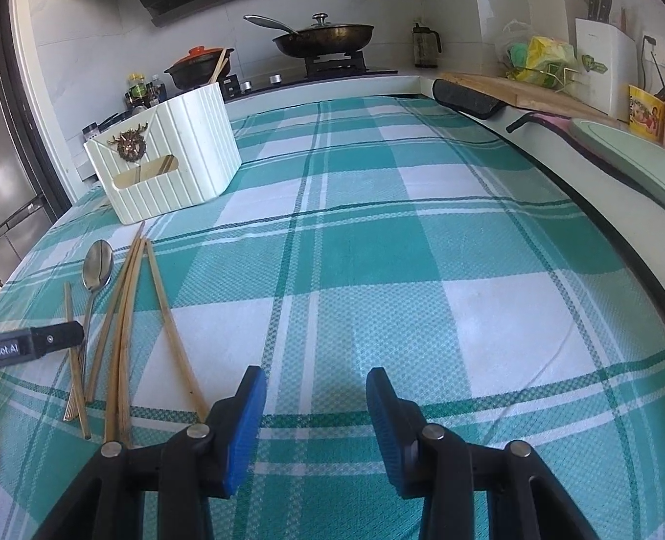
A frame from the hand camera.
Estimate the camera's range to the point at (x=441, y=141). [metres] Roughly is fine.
approx. 0.36 m
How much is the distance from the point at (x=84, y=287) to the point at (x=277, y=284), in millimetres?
approx. 220 mm
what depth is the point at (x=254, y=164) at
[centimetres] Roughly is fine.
approx. 38 cm
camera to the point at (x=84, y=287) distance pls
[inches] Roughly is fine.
approx. 9 in
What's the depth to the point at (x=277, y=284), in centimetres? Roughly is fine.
approx. 19 cm
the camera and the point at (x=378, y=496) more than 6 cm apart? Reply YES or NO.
YES
